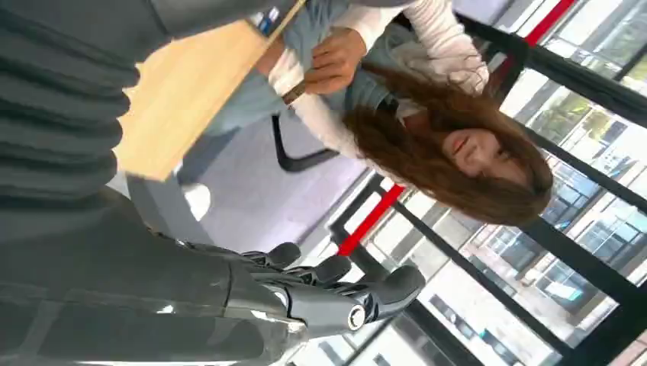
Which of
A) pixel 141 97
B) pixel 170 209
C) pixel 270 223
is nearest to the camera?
pixel 141 97

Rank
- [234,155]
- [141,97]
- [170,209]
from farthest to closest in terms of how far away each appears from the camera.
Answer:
[234,155] → [170,209] → [141,97]

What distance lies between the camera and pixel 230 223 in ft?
7.654

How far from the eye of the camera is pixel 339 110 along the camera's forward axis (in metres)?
0.857

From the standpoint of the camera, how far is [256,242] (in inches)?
109.95

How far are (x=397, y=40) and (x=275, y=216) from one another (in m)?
2.121

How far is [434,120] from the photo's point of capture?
0.762m

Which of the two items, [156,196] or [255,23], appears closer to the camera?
[255,23]

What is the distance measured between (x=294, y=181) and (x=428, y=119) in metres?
1.952

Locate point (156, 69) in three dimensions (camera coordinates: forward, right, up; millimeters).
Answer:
(465, -238, 165)

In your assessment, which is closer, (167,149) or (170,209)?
(167,149)

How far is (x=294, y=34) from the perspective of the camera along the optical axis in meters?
0.736

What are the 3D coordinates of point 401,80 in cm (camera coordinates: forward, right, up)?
(79.4, 18.6, 25.3)

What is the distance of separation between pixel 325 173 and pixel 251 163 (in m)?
0.964

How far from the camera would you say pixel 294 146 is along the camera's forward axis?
244.8 cm

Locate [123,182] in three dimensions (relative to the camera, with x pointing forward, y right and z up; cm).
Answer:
(147.1, -89.9, 1.2)

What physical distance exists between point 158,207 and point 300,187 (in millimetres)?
1487

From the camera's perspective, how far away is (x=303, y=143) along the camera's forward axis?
2.511m

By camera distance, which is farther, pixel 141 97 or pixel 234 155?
pixel 234 155

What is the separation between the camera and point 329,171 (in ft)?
9.836

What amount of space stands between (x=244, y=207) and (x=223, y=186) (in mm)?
333

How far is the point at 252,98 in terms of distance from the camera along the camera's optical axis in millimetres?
717

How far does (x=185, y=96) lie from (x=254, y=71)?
0.191 meters
